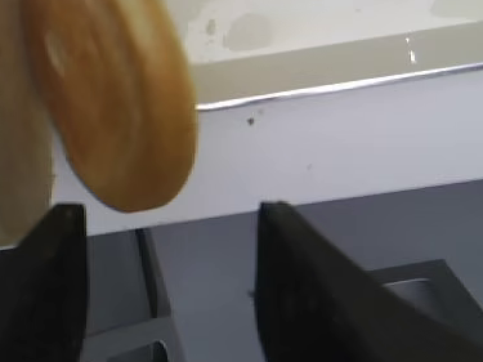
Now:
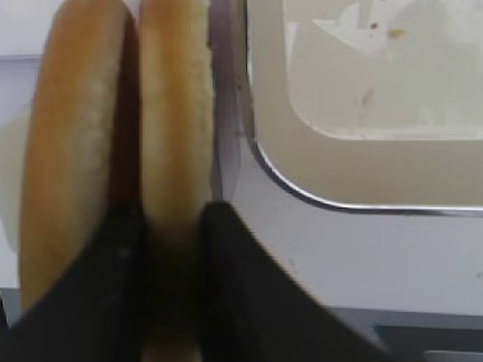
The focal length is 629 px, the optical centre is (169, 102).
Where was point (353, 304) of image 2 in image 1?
[224, 209]
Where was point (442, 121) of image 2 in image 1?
[267, 39]
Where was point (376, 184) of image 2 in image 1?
[227, 88]
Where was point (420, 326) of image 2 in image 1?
hidden
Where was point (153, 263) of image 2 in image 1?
moved
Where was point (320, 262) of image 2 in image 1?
[193, 176]
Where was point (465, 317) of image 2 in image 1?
[309, 203]
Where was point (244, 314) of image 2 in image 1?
on the gripper
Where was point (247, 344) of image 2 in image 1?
on the gripper
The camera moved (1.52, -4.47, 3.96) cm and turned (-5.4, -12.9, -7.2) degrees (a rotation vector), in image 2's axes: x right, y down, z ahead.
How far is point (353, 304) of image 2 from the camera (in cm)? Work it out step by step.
Same point in image 1: (224, 209)
Lens distortion: small
With the camera's turn undone = (224, 209) rotated by (5.4, 12.9, 7.2) degrees = (359, 167)
Disparity in y = 167 - 304 = -137 px
Pixels from centre = 167 - 102 = 65 px
Depth = (focal length · move down - pixels from centre · move ahead) / disparity = (629 · (-4.47) - 65 · 3.96) / (-137) = (-2811.63 - 257.4) / (-137) = -3069.03 / (-137) = 22.4 cm
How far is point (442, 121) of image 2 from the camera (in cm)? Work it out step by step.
Same point in image 1: (267, 39)
Lens distortion: small
With the camera's turn undone = (267, 39) rotated by (5.4, 12.9, 7.2) degrees = (434, -5)
Disparity in y = -5 - 121 = -126 px
Pixels from centre = -5 - 102 = -107 px
Depth = (focal length · move down - pixels from centre · move ahead) / disparity = (629 · (-4.47) - (-107) · 3.96) / (-126) = (-2811.63 - (-423.72)) / (-126) = -2387.91 / (-126) = 19.0 cm
